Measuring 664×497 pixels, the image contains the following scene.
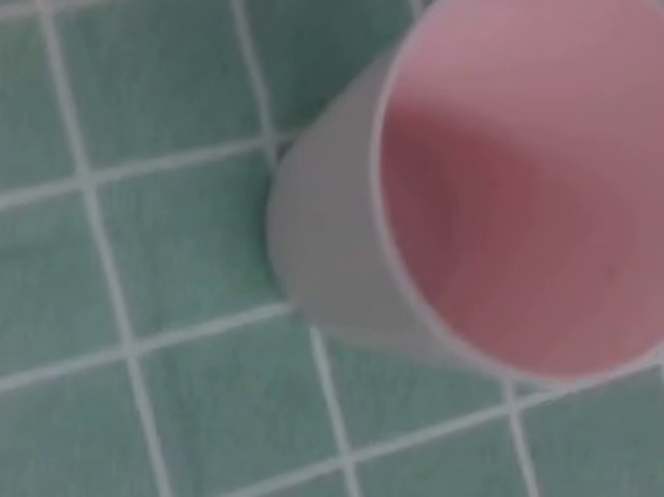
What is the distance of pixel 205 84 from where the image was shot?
12.95 inches

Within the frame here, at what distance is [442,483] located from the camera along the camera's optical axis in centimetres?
34.6

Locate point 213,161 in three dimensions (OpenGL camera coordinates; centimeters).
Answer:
(-3.1, 2.3, -32.8)

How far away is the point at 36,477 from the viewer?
30.6 cm

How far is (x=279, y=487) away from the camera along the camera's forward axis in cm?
32.9

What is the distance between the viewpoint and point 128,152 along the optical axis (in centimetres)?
32.0

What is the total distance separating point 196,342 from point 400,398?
6.0cm

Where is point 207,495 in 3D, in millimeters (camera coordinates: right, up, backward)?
(-32, -64, -322)

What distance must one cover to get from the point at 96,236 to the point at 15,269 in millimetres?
22

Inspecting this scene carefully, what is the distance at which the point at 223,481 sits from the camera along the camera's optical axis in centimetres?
32.3

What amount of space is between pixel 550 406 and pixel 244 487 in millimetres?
93

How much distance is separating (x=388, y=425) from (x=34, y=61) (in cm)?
13.3

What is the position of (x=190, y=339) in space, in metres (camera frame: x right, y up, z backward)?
(-0.036, -0.024, -0.322)

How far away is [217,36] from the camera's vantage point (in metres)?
0.332

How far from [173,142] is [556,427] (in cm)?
13.5

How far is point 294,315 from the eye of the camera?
1.095 feet

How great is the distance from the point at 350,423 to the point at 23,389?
0.088 meters

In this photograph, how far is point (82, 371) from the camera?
1.023 feet
